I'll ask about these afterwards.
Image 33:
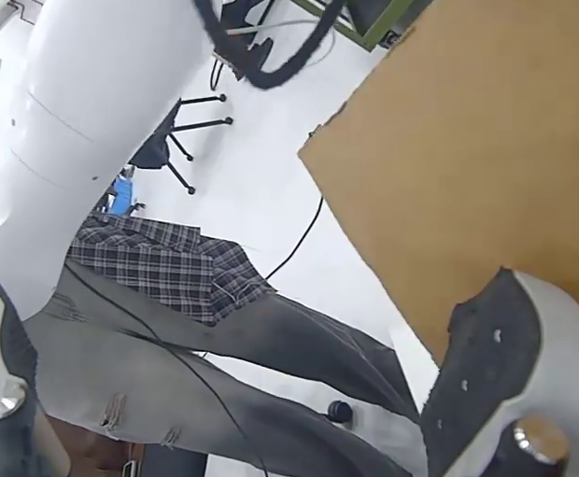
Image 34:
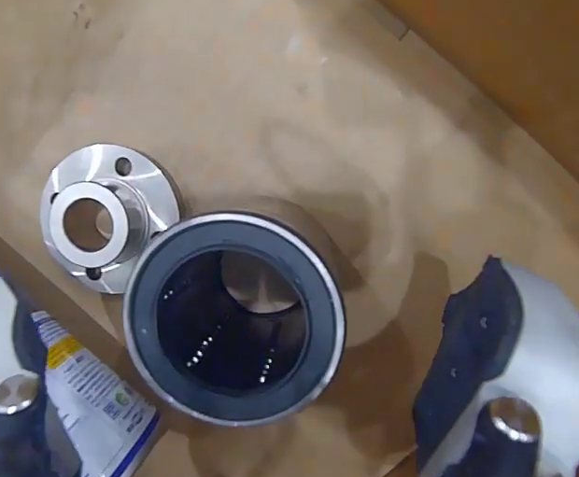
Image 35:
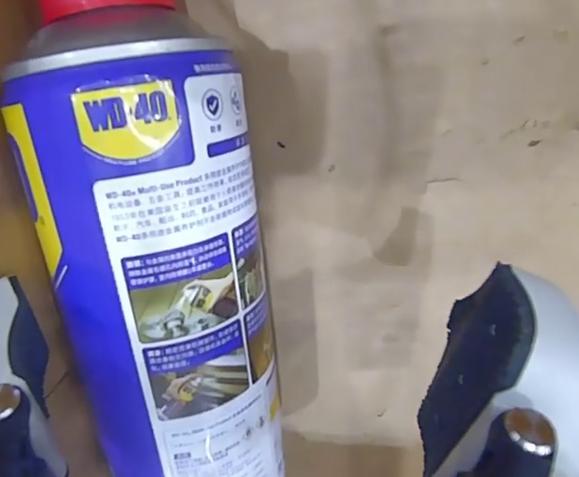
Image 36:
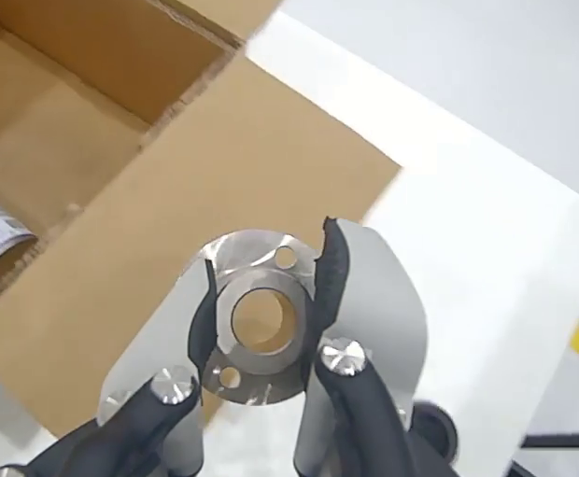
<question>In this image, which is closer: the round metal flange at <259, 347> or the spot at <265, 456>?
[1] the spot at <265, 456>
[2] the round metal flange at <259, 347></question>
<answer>[2]</answer>
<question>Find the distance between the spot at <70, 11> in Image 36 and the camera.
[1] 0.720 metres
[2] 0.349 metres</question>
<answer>[2]</answer>
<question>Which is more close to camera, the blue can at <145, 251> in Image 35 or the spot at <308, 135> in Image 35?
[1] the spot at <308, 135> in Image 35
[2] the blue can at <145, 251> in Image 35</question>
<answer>[2]</answer>
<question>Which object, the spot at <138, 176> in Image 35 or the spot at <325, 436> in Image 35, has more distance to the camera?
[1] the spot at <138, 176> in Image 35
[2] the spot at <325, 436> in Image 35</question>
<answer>[2]</answer>
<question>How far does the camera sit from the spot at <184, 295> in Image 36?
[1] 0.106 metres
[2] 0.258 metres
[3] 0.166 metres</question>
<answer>[1]</answer>
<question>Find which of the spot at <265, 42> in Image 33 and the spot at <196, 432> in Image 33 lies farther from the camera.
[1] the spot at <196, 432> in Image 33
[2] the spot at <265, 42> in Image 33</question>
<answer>[2]</answer>
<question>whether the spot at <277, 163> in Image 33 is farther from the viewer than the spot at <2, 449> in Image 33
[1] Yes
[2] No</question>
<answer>[1]</answer>
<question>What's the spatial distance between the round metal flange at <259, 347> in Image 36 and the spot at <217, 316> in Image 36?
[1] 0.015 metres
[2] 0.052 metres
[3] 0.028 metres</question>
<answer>[1]</answer>
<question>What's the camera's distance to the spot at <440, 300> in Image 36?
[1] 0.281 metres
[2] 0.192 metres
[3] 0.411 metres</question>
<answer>[3]</answer>
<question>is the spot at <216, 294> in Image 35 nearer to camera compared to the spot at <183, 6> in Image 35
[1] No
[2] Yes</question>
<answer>[2]</answer>
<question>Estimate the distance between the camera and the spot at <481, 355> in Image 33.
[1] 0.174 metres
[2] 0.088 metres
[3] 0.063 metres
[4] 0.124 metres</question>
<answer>[2]</answer>
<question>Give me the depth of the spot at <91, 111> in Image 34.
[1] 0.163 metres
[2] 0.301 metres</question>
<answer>[1]</answer>
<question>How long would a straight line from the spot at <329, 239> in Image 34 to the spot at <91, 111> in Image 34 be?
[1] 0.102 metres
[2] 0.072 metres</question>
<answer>[1]</answer>
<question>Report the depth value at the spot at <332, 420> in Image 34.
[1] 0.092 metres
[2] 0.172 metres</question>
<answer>[2]</answer>
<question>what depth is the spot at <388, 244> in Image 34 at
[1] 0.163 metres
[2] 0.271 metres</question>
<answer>[1]</answer>
